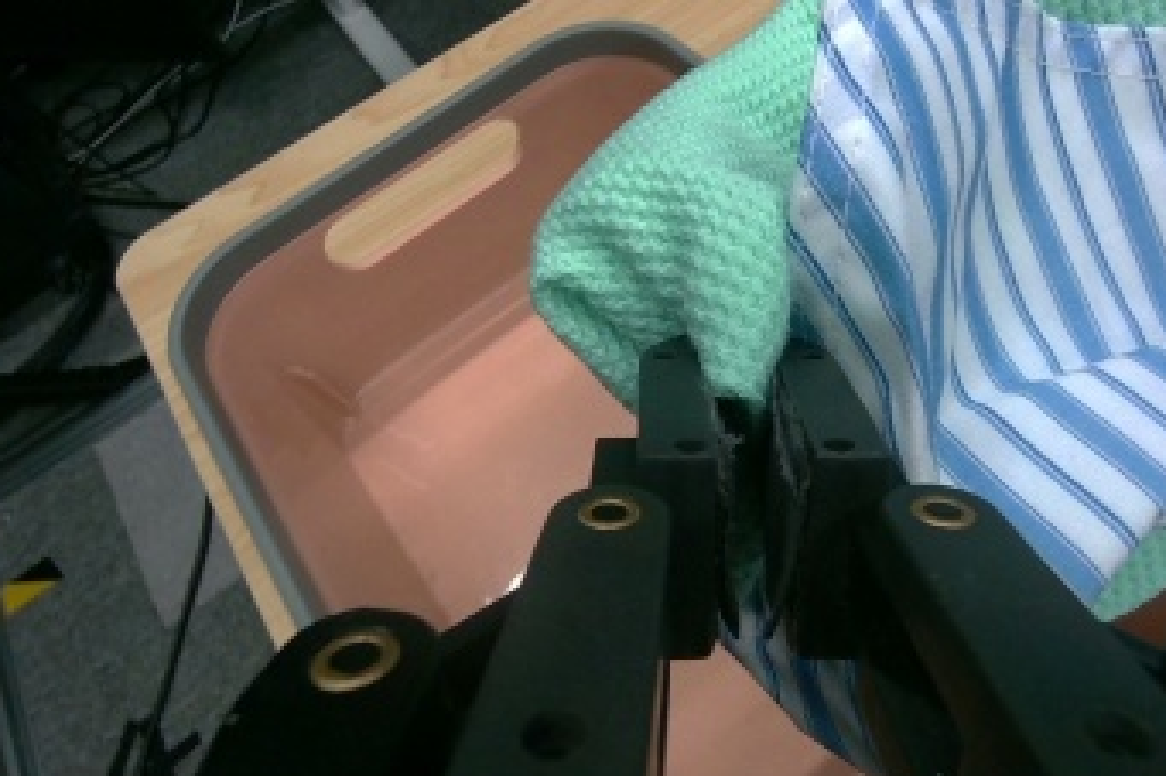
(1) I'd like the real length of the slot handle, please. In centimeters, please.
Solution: 8.3 cm.
